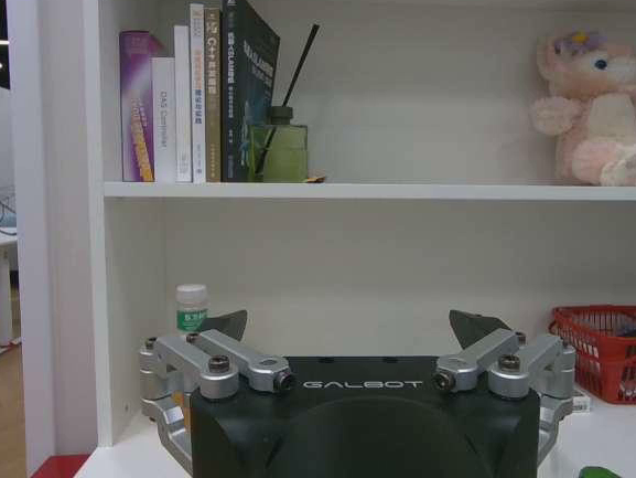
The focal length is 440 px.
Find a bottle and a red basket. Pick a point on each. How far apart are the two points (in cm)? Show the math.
Bottle: pixel (191, 296), depth ≈ 57.2 cm
Red basket: pixel (623, 370), depth ≈ 66.7 cm
Difference across the image ≈ 65.3 cm
Depth difference = 66.7 - 57.2 = 9.5 cm
Straight-line distance = sqrt(difference across the image^2 + depth difference^2) = sqrt(65.3^2 + 9.5^2) = 66.0 cm
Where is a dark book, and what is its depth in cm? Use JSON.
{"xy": [250, 42], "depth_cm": 63.5}
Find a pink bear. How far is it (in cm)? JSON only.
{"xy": [595, 114], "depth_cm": 69.9}
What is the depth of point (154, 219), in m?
0.725
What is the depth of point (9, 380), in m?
2.352
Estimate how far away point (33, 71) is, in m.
0.744
